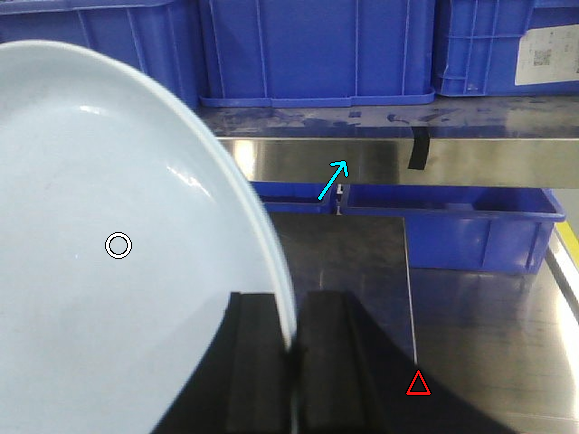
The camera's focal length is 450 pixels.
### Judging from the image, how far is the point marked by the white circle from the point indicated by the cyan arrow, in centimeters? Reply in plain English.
It comes to 39.2 cm.

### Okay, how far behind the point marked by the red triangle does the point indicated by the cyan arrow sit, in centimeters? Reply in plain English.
About 45.3 cm.

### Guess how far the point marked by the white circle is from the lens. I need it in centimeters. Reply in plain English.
That's 16.3 cm.

